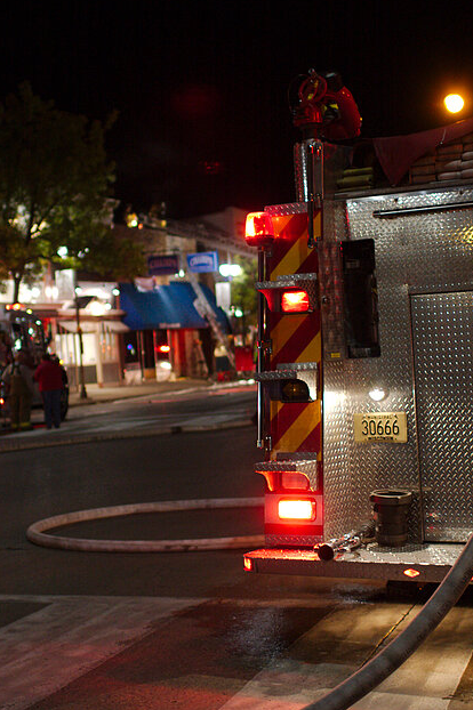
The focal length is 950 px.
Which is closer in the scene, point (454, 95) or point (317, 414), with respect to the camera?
point (317, 414)

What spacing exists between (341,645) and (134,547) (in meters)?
3.23

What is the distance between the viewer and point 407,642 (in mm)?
3881

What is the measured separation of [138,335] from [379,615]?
39.8 m

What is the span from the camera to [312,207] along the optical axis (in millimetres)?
5705

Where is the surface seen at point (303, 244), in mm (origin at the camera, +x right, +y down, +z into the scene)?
(410, -676, 5790)

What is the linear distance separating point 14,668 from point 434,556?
96.9 inches

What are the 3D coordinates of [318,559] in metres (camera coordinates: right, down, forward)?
(0.46, 1.15, 5.34)

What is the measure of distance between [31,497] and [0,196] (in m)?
22.2

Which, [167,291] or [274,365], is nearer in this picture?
[274,365]

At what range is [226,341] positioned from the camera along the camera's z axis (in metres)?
50.0

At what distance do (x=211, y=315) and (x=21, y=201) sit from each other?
58.1 ft

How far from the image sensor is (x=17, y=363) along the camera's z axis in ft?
82.3

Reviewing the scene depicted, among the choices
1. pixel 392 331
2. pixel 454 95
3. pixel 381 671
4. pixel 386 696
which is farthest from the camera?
pixel 454 95

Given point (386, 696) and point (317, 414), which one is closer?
point (386, 696)

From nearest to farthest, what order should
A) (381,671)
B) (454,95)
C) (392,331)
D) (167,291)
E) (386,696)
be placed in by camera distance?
(381,671), (386,696), (392,331), (454,95), (167,291)

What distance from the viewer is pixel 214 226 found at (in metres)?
63.8

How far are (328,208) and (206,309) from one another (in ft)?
141

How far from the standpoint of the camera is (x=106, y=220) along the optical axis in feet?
147

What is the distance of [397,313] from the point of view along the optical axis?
5.68 metres

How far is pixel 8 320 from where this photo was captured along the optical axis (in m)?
26.1

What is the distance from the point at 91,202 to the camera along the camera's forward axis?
3373 cm

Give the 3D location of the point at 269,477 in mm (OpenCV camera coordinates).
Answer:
(200, 752, 5824)
